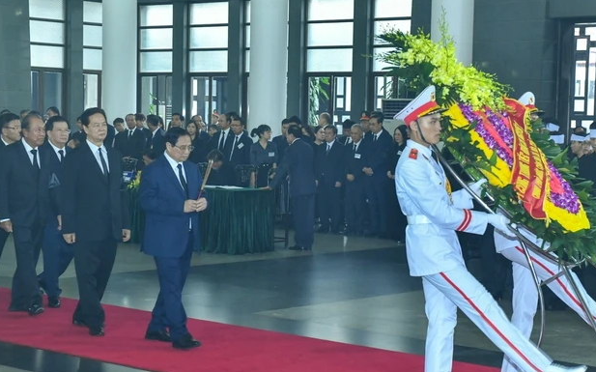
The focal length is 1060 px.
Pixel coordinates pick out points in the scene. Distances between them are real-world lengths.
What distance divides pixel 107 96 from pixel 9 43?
10.7ft

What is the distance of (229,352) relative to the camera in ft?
27.0

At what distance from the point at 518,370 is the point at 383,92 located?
15.2 metres

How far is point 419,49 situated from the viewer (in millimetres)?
6611

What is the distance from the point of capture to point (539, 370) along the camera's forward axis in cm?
630

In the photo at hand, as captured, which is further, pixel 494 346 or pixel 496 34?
pixel 496 34

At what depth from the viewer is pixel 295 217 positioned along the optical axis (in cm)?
1499

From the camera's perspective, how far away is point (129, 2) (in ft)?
73.1

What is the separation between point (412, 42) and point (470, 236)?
543 centimetres

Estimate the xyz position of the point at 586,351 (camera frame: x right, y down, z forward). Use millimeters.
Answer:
(2342, 1339, 8579)

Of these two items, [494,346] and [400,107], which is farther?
[400,107]

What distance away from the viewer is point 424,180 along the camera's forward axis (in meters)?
6.27

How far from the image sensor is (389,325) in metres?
9.57

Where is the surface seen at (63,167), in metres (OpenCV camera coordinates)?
(-2.02, -0.16, 9.13)

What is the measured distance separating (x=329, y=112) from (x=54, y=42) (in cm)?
697

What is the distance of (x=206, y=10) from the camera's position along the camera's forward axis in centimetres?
2472

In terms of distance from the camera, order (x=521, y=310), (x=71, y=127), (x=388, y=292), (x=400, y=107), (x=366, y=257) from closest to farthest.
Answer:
(x=521, y=310) → (x=388, y=292) → (x=366, y=257) → (x=400, y=107) → (x=71, y=127)

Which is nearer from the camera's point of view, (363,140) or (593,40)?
(363,140)

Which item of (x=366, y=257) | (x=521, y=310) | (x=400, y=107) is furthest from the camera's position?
(x=400, y=107)

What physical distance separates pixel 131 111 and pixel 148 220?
1438 cm

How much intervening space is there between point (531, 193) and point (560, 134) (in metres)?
5.06

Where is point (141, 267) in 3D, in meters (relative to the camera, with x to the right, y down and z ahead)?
(-1.92, 1.00, 13.02)

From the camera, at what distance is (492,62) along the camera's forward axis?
797 inches
